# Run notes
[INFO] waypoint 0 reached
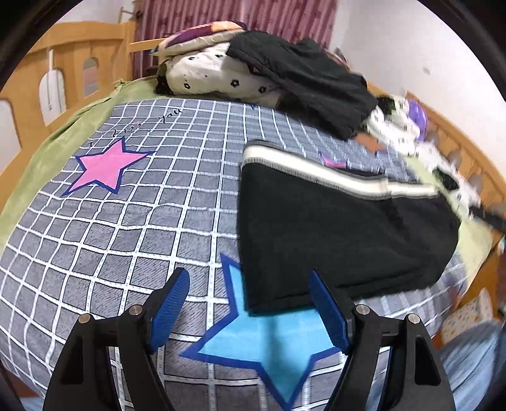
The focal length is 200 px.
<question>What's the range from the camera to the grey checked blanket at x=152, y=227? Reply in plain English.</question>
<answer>About 20.7 cm from the camera.</answer>
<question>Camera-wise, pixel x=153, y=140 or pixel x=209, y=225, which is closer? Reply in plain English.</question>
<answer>Pixel x=209, y=225, I think.</answer>
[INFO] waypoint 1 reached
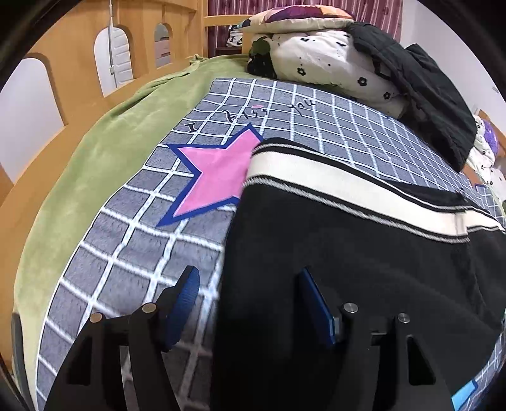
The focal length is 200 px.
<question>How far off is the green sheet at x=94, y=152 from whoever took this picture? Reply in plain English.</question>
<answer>Close to 21.3 cm.</answer>
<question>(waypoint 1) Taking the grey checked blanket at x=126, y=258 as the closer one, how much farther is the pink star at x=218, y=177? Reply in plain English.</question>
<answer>Around 6.5 cm, I think.</answer>
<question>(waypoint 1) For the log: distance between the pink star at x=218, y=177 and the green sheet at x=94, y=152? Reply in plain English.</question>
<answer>About 21.2 cm.</answer>
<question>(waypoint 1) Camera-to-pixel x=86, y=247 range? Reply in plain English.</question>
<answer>I'd estimate 12.3 cm.</answer>
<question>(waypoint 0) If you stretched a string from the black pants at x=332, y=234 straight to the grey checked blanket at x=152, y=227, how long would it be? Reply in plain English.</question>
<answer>Just about 20.5 cm.</answer>
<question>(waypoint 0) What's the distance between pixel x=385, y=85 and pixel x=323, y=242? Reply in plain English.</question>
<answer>I'd say 205.6 cm.</answer>
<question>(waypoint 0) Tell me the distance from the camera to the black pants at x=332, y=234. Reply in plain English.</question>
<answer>Roughly 20.2 cm.</answer>
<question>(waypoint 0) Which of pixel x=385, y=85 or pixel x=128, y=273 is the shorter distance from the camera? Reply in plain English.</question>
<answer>It's pixel x=128, y=273.</answer>
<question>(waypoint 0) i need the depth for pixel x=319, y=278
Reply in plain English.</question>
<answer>Maybe 9.5 cm.</answer>
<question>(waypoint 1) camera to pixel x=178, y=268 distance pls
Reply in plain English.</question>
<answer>The camera is 13.1 cm from pixel x=178, y=268.</answer>
